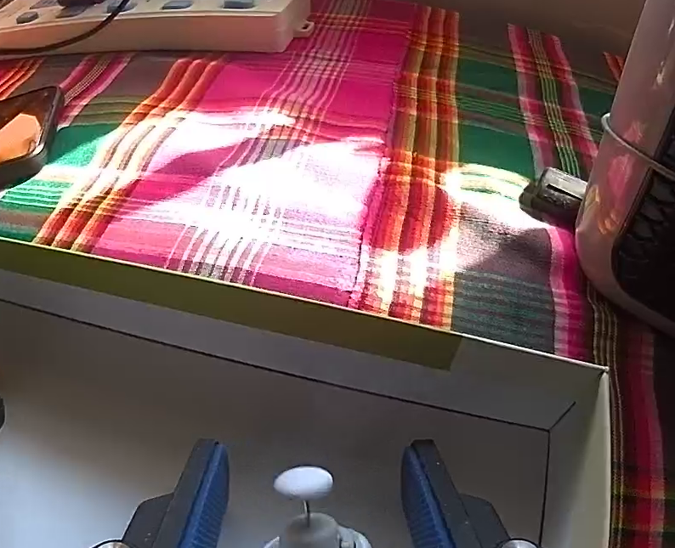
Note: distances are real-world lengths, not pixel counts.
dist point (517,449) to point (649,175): 8.6 cm
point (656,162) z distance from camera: 12.5 cm
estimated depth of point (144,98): 25.0 cm
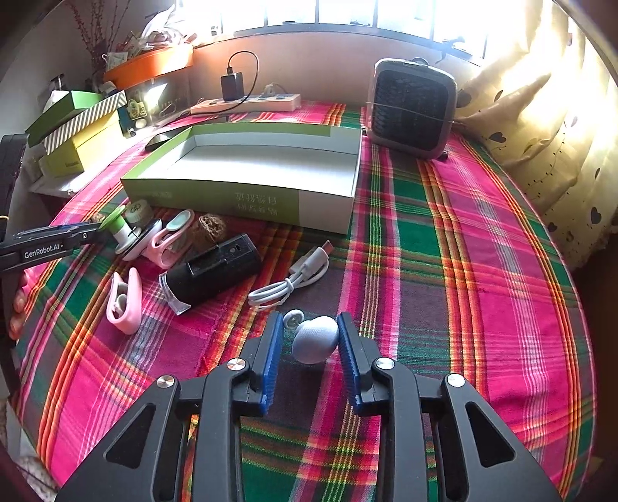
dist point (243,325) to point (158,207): 16.5 cm
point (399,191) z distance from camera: 22.4 cm
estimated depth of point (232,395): 6.3 cm
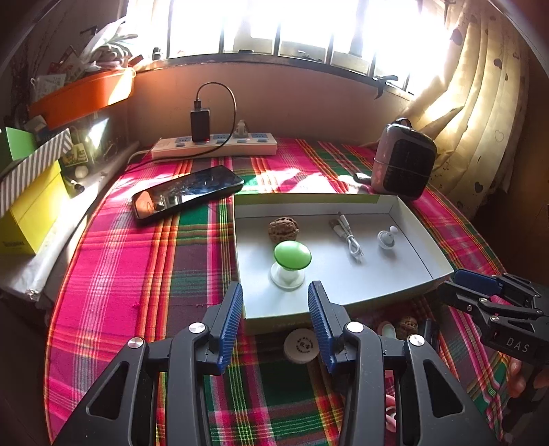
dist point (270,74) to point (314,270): 48.0 cm
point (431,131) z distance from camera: 43.0 cm
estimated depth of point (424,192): 40.2 cm
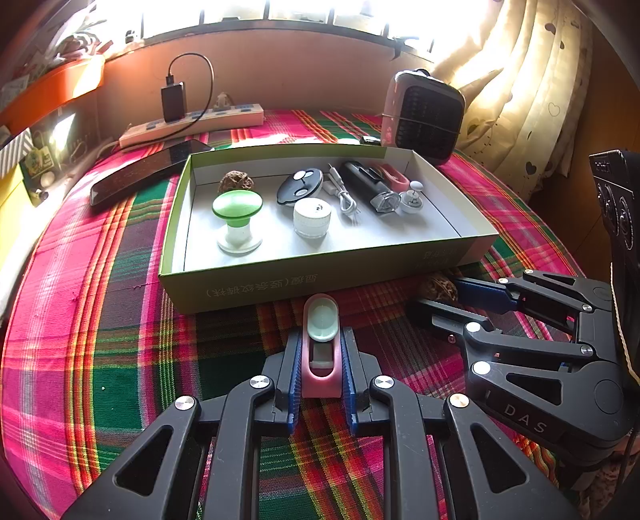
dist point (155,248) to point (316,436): 16.5 cm
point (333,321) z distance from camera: 11.3 cm
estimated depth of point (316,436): 9.7 cm
